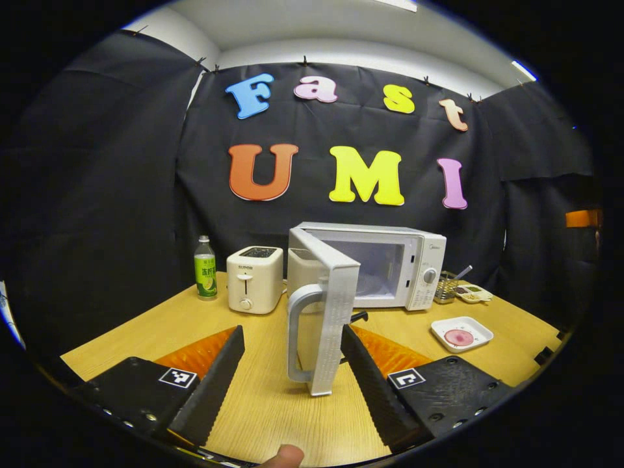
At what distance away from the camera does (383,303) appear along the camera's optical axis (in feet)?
1.659

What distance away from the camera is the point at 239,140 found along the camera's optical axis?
82.2cm

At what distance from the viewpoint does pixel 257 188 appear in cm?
83.6

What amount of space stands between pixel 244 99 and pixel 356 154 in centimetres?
65.3

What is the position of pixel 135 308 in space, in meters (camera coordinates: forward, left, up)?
(0.571, 0.722, -0.349)

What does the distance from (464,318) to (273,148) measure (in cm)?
98.8

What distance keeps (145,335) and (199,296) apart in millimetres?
231

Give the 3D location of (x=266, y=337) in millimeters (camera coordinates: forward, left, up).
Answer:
(373, 90, -243)

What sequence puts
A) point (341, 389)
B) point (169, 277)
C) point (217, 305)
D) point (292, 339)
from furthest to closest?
1. point (169, 277)
2. point (217, 305)
3. point (341, 389)
4. point (292, 339)

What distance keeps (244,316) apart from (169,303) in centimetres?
22.2

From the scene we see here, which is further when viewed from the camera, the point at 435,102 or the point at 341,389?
the point at 435,102

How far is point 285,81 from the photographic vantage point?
810mm

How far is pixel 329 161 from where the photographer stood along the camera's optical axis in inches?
33.46

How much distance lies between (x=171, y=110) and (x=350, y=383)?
1222 mm

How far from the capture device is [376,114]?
83.6 cm

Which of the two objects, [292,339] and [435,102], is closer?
[292,339]

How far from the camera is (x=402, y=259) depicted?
0.490 metres

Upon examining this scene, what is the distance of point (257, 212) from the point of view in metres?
0.839

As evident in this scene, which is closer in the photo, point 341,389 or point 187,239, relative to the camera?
point 341,389

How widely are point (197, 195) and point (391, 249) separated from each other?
0.806 meters

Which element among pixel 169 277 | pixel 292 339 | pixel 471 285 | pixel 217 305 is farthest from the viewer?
pixel 169 277

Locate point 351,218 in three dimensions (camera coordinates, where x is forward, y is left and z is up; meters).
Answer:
(0.869, -0.170, 0.074)

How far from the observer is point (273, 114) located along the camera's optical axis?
32.49 inches
